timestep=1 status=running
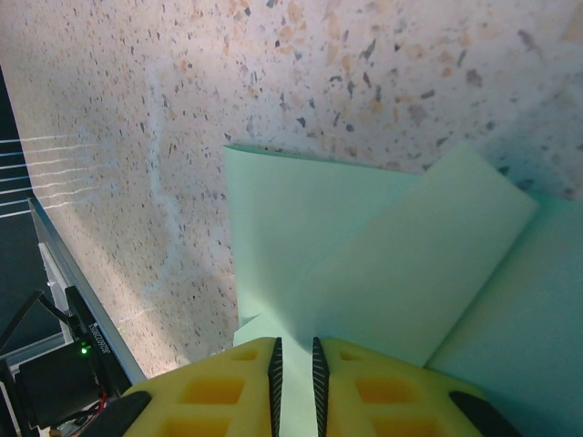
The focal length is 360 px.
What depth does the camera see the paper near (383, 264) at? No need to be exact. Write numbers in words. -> Three inches.
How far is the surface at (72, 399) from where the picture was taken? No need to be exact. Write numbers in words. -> Thirteen inches.
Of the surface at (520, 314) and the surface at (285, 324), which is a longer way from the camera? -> The surface at (285, 324).
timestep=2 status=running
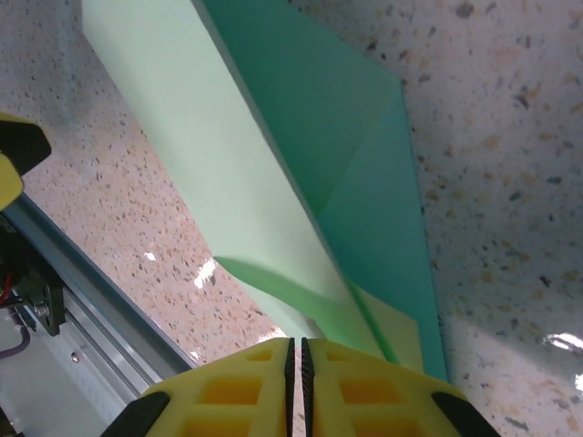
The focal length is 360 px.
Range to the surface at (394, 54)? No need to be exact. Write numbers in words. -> Four inches.
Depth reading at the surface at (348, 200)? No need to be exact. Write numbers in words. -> Three inches.
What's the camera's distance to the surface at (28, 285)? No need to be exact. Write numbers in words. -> Twelve inches.
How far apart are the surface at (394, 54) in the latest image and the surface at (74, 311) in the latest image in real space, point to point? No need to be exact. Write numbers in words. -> Twelve inches.
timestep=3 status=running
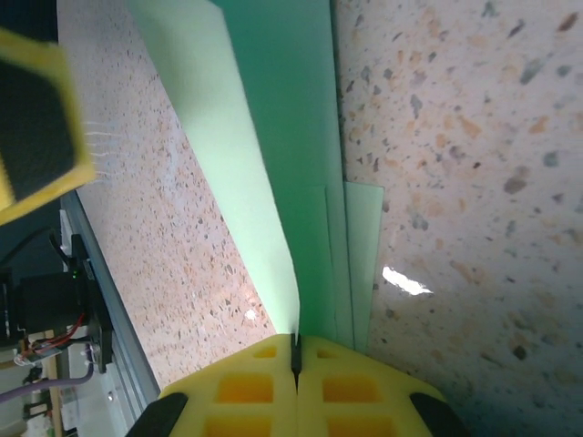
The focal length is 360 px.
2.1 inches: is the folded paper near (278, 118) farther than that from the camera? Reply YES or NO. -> YES.
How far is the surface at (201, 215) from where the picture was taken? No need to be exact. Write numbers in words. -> Six inches.
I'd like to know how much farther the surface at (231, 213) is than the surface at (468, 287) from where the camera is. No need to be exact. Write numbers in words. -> Two inches.
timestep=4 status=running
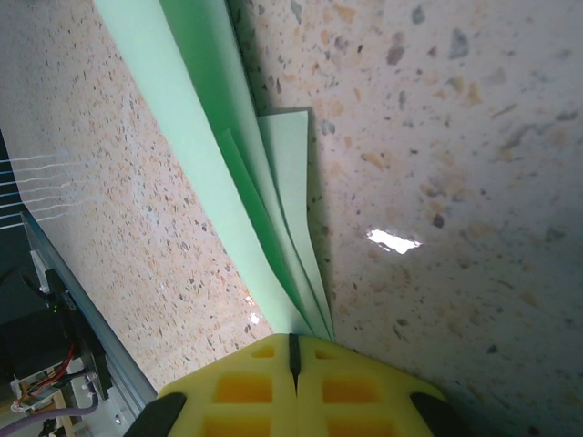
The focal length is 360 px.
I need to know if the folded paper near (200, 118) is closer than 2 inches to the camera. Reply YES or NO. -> NO.
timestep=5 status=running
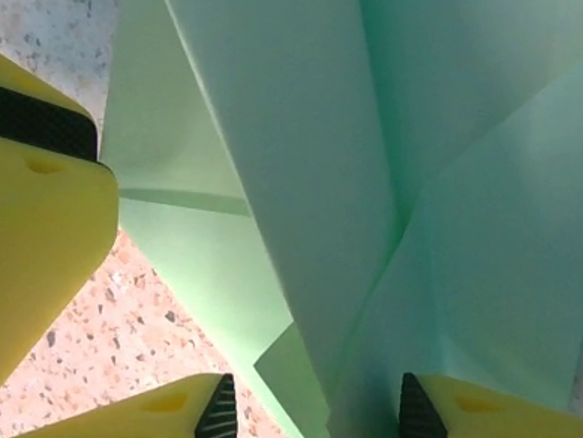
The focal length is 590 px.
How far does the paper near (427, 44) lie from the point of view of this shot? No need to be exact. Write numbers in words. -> Four inches.
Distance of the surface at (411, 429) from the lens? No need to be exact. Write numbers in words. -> Three inches.
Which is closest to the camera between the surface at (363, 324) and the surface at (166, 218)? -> The surface at (363, 324).
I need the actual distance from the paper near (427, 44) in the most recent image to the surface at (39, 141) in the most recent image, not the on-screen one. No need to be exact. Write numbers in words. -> Three inches.
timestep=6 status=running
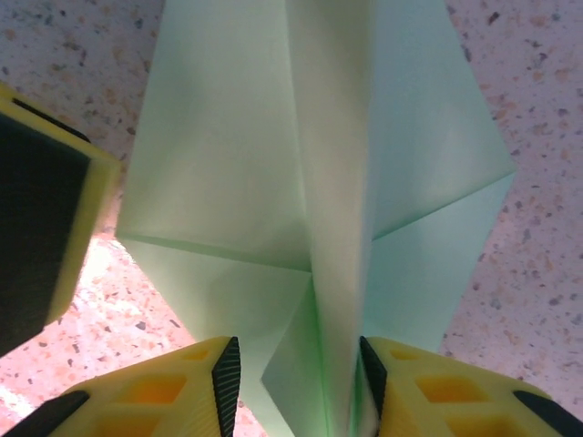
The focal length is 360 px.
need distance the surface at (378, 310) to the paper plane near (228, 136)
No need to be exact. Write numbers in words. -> Three inches.
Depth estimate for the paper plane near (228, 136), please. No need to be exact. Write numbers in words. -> Four inches.
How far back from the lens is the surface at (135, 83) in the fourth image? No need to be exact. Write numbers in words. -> Five inches.
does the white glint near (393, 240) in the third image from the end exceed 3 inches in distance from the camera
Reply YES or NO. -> NO.
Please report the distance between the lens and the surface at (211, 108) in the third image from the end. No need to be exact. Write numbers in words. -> Three inches.
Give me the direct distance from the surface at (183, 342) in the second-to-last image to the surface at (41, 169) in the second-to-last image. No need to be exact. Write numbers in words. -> Three inches.
